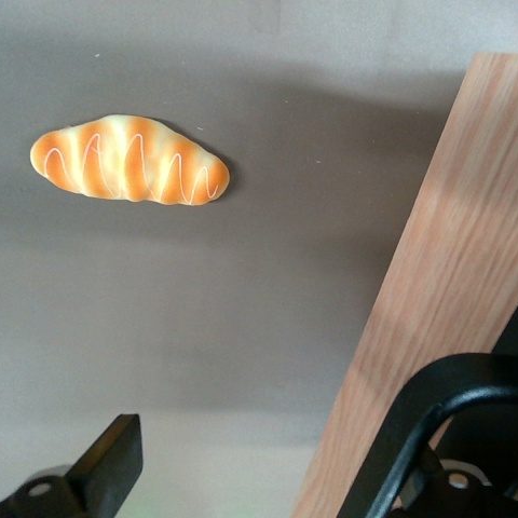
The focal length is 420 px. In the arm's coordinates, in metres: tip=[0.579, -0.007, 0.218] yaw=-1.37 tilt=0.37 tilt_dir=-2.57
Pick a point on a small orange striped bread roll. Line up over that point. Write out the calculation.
Small orange striped bread roll: pixel (114, 157)
Spot straight below the gripper: (238, 200)
Error right in the picture ≈ -0.083 m
Error up in the picture ≈ 0.050 m
Picture right, in the arm's axes = (cos(yaw), sin(yaw)) = (cos(-1.37), sin(-1.37)) = (0.199, -0.980)
Picture up, in the arm's axes = (-sin(yaw), cos(yaw)) = (0.980, 0.199)
Move = error right * picture right + error up * picture up = -0.083 * (0.199, -0.980) + 0.050 * (0.980, 0.199) = (0.032, 0.091) m
New position = tip + move = (0.579, -0.007) + (0.032, 0.091) = (0.611, 0.084) m
Distance to move = sqrt(0.032^2 + 0.091^2) = 0.096 m
Lined up before moving (within 0.02 m)? 0.096 >= 0.02, so no
